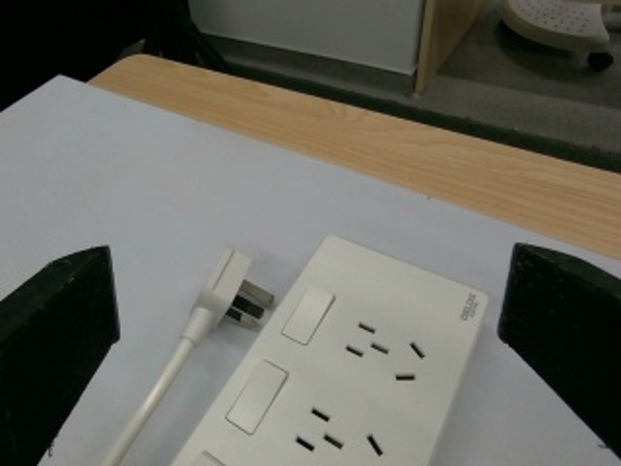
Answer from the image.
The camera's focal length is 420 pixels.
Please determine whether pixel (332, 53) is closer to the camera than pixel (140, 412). no
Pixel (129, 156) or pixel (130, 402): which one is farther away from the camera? That's pixel (129, 156).
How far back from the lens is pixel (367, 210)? 10.9 in.
